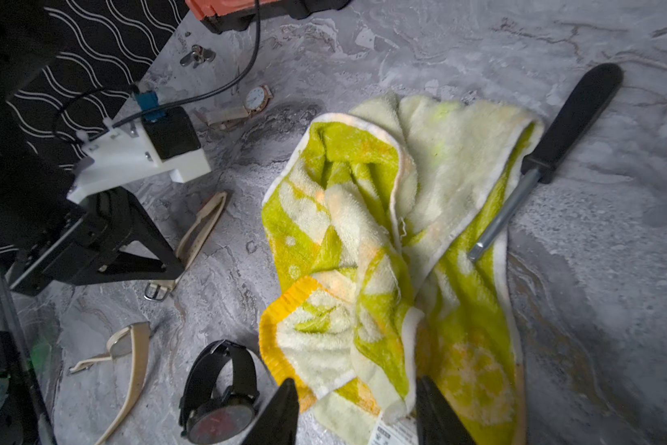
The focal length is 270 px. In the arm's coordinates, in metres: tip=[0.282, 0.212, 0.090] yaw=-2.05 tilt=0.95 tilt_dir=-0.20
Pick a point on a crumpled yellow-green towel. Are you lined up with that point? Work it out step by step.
Crumpled yellow-green towel: at (381, 237)
Where the gripper would land if it went straight down: (402, 387)
Offset right in the picture ≈ -0.003 m
Offset up in the picture ≈ 0.077 m
Picture right, in the arm's axes = (cos(yaw), sin(yaw)) = (cos(-2.05), sin(-2.05)) = (-0.461, -0.887)
Picture up, in the arm's axes = (-sin(yaw), cos(yaw)) = (0.887, -0.461)
Move = offset right × picture right + offset up × picture up = -0.003 × (-0.461, -0.887) + 0.077 × (0.887, -0.461) = (0.070, -0.033) m
New position = tip + move = (0.282, 0.212) + (0.070, -0.033) = (0.352, 0.179) m
Distance to move = √(0.070² + (-0.033)²) = 0.077 m
Lined up (within 0.02 m)? 0.077 ≥ 0.02, so no
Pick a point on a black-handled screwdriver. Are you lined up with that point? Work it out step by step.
Black-handled screwdriver: at (571, 126)
Where the gripper would land if it went straight down: (402, 387)
Offset right in the picture ≈ 0.114 m
Offset up in the picture ≈ 0.136 m
Picture right, in the arm's axes = (cos(yaw), sin(yaw)) = (cos(-2.05), sin(-2.05)) = (-0.461, -0.887)
Picture up, in the arm's axes = (-sin(yaw), cos(yaw)) = (0.887, -0.461)
Move = offset right × picture right + offset up × picture up = 0.114 × (-0.461, -0.887) + 0.136 × (0.887, -0.461) = (0.068, -0.164) m
New position = tip + move = (0.282, 0.212) + (0.068, -0.164) = (0.350, 0.048) m
Distance to move = √(0.068² + (-0.164)²) = 0.178 m
Lined up (within 0.02 m)? 0.178 ≥ 0.02, so no
